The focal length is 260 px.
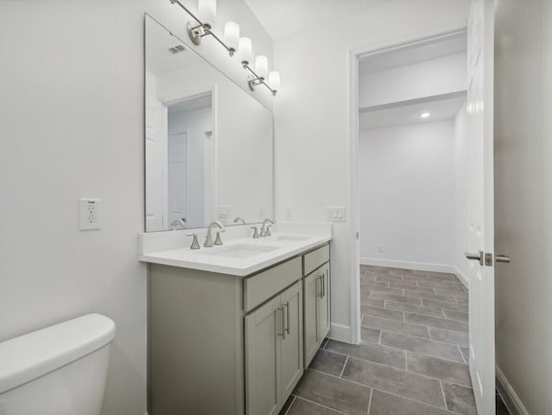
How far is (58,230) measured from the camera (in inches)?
36.0

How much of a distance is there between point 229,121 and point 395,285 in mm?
3007

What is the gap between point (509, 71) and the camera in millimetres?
1416

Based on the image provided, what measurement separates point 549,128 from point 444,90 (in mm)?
1848

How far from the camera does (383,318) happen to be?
2446 mm

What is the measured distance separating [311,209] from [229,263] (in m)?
1.27

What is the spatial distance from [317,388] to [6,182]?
1.72m

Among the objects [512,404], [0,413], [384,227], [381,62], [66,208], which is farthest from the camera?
[384,227]

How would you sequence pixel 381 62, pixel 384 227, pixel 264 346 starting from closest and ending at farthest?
1. pixel 264 346
2. pixel 381 62
3. pixel 384 227

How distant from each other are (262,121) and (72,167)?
155cm

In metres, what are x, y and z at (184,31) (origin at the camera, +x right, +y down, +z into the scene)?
(-0.52, -1.01, 1.47)

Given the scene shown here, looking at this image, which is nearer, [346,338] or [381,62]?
[346,338]

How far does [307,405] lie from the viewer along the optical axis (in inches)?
53.9

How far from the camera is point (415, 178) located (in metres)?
4.22

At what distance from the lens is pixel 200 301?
1082 millimetres

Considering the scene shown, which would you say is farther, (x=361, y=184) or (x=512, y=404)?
(x=361, y=184)

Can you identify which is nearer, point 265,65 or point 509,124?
point 509,124

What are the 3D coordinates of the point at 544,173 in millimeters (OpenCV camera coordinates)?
(1191, -150, 1140)

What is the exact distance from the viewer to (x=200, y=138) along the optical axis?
1621mm

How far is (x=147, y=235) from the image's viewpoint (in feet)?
4.00

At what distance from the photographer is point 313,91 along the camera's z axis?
2.19 metres

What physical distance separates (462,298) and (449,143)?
236 cm

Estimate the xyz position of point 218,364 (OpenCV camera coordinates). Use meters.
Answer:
(-0.23, 0.64, 1.04)
